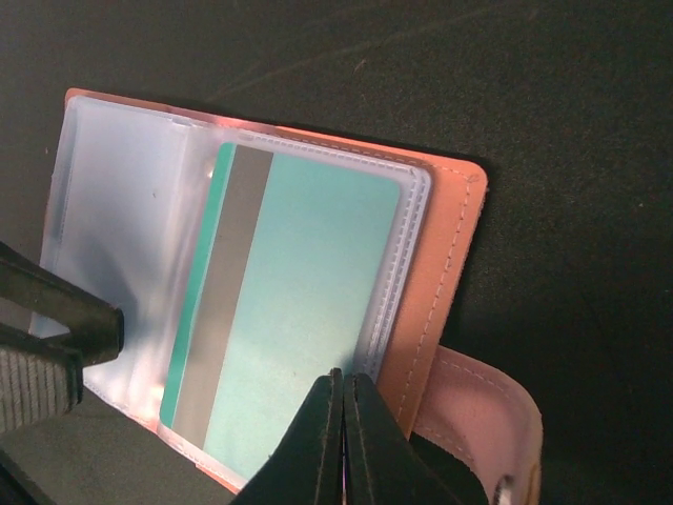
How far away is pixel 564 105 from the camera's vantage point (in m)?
0.085

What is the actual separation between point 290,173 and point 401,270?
0.038 m

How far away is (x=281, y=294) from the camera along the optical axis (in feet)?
0.348

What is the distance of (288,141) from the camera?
4.23 inches

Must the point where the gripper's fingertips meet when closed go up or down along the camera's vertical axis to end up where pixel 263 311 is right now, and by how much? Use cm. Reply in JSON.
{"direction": "up", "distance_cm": 1.8}

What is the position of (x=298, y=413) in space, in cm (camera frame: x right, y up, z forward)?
(-0.6, -2.8, 7.3)

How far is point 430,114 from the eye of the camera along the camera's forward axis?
98 mm

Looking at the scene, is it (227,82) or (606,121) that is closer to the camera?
(606,121)

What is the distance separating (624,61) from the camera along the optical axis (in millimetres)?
80

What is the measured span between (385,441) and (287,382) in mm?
47

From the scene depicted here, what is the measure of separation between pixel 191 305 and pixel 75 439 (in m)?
0.094

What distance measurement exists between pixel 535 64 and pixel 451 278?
49 mm

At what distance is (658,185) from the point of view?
77 mm

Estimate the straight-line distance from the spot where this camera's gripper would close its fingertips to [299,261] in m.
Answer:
0.034

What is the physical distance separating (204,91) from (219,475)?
117mm

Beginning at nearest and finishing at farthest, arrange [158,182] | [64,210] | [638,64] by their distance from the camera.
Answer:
[638,64] → [158,182] → [64,210]

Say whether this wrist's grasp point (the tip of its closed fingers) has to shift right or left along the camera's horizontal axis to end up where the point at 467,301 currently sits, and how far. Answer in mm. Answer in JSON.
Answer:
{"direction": "right", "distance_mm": 28}

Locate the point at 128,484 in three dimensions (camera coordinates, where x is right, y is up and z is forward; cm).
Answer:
(-7.3, -8.3, 14.6)

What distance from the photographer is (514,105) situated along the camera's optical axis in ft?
0.292

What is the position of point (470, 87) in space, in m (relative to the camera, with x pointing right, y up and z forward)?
(0.032, 0.038, 0.093)

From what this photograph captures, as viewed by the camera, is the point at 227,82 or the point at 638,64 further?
the point at 227,82

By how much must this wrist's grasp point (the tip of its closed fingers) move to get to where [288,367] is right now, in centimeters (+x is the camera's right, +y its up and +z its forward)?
(-1.4, 0.4, 1.0)

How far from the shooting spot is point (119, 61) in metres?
0.154

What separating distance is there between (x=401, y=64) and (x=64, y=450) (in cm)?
18.9

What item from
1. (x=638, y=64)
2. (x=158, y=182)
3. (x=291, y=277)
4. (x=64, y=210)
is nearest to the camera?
(x=638, y=64)

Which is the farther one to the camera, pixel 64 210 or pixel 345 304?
pixel 64 210

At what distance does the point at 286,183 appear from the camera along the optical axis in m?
0.106
